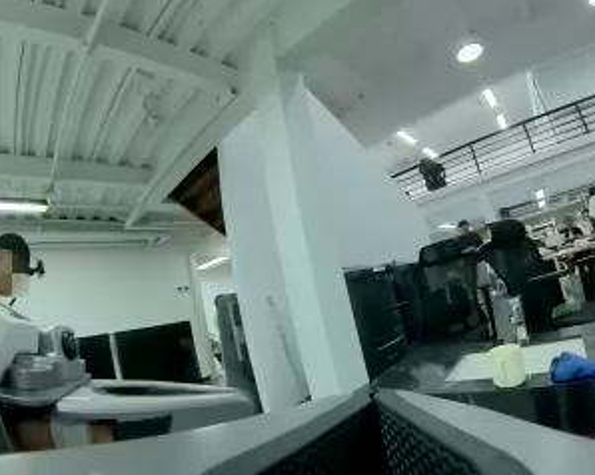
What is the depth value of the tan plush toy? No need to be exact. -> I can't see the tan plush toy here.
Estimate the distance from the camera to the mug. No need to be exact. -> 0.6 m or so.
